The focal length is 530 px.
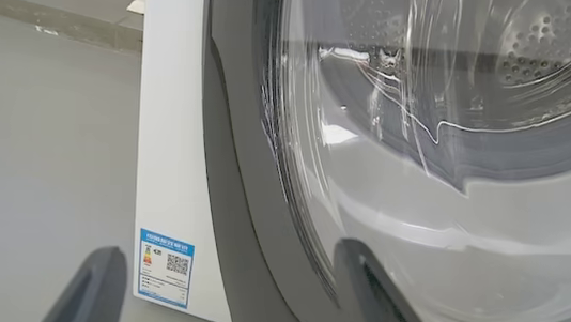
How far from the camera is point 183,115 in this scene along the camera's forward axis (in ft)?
1.556

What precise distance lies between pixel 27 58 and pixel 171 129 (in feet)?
2.482

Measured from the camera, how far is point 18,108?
0.920m

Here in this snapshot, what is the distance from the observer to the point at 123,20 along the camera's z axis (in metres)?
1.179

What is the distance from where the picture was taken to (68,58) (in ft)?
3.642

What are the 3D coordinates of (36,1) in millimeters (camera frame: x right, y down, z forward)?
(-573, -365, 1169)

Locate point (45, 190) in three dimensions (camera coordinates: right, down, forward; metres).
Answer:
(-0.360, 0.046, 0.760)

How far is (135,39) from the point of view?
1.173 metres

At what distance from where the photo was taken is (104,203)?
76.4 centimetres

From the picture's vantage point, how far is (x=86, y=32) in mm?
1175

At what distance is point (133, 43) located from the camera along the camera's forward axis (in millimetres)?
1180

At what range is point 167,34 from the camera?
1.445ft

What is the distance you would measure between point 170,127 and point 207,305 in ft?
0.746

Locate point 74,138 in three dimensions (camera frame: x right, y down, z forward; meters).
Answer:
(-0.364, -0.037, 0.879)
